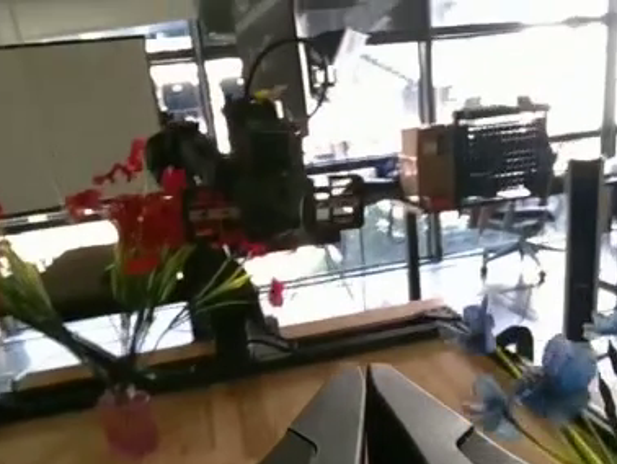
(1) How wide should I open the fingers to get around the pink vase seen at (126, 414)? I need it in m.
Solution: Maybe 0.059 metres.
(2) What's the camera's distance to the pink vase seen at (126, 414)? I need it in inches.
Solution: Close to 24.9 inches.
